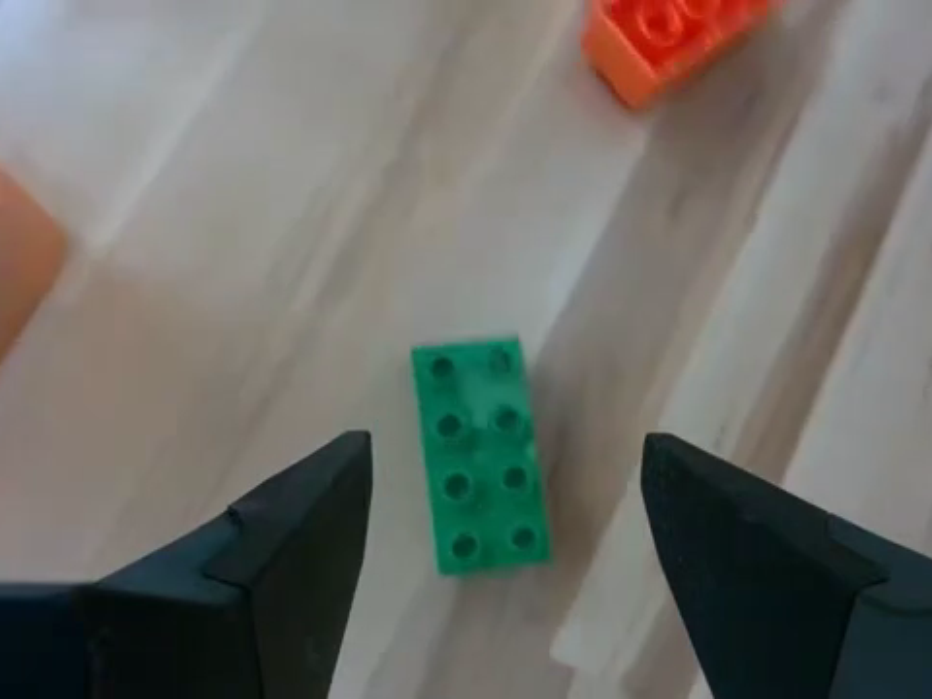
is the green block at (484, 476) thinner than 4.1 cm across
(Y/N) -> Y.
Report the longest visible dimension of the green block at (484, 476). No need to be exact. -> 6 cm.
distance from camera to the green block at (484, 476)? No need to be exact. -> 17 cm.
